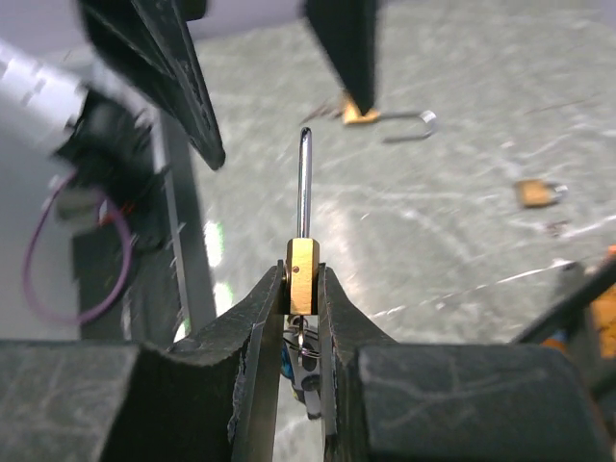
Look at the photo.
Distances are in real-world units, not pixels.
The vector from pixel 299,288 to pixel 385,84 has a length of 52 centimetres.
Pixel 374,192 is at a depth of 50 centimetres.
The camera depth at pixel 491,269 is 46 centimetres.
